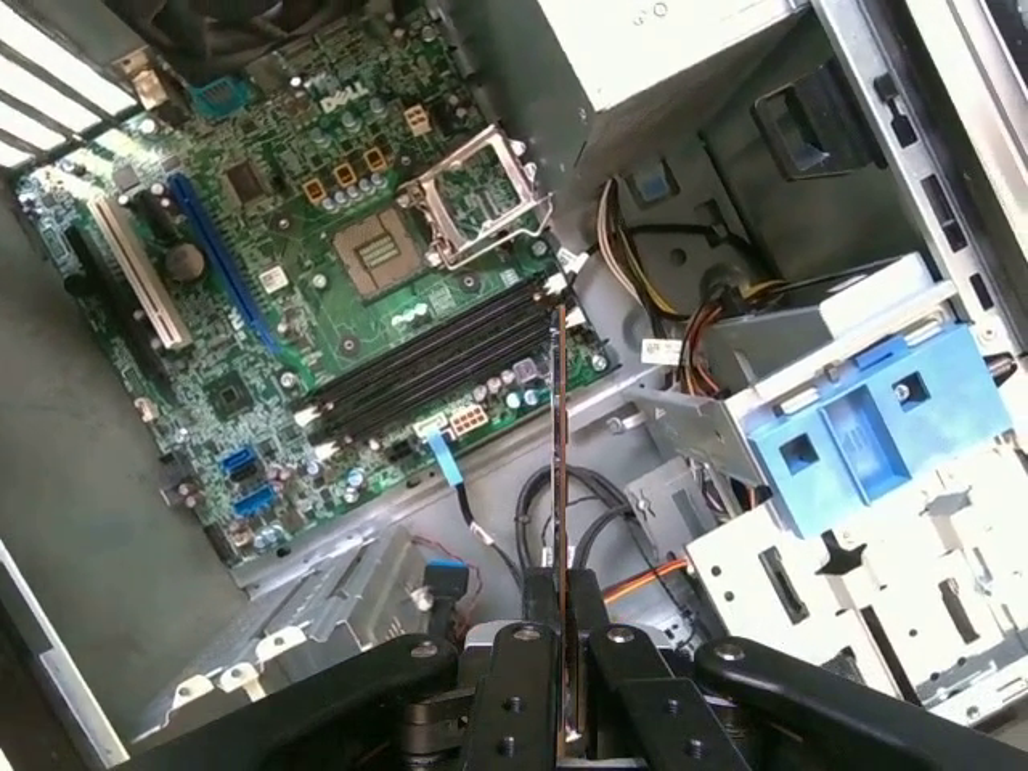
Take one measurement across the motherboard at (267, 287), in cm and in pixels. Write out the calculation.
Real size ≈ 24.8 cm
Edges: (114, 363), (521, 163)
Apparent size = √((521 − 114)² + (363 − 163)²) = 453 px
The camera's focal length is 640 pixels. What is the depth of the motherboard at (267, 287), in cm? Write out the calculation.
Distance from the camera = focal length × real size ÷ apparent size = 640 × 24.8 ÷ 453 = 35.0 cm
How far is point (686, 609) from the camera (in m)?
0.331
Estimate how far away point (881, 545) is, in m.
0.220
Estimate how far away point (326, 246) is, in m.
0.349
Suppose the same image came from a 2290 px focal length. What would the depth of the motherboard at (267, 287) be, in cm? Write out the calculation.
Distance from the camera = focal length × real size ÷ apparent size = 2290 × 24.8 ÷ 453 = 125.4 cm
